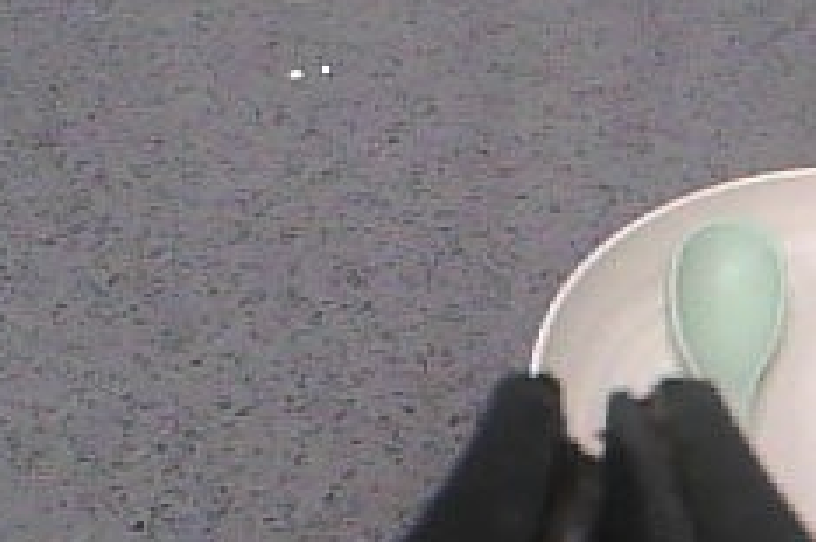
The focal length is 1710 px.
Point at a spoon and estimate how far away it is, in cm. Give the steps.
Location: (723, 288)
Opposite edges: (670, 325), (782, 325)
Apparent size = 782 - 670 = 112 px
Actual size ~ 3.3 cm
Depth = focal length * actual size / apparent size = 1710 * 3.3 / 112 = 50.4 cm
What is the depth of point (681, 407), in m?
0.115
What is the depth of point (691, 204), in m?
0.529
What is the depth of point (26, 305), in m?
0.522
